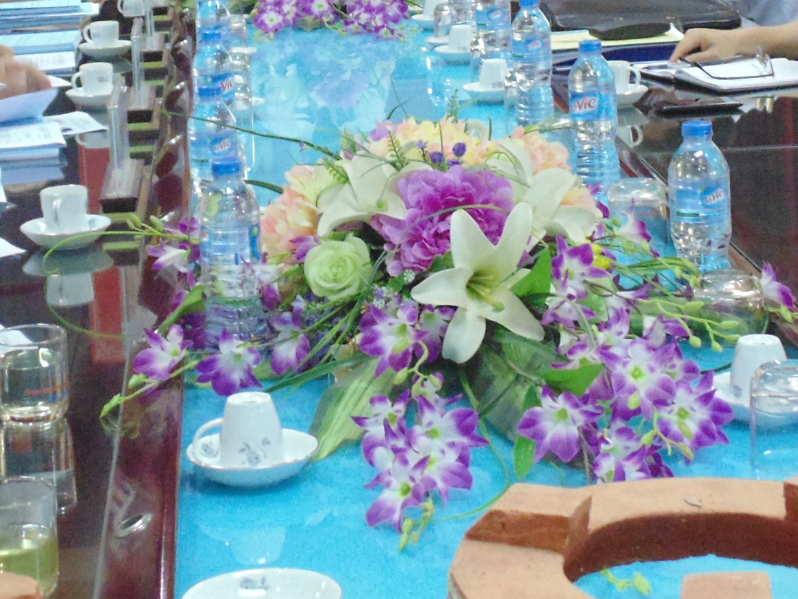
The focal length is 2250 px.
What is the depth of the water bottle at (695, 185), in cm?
242.2
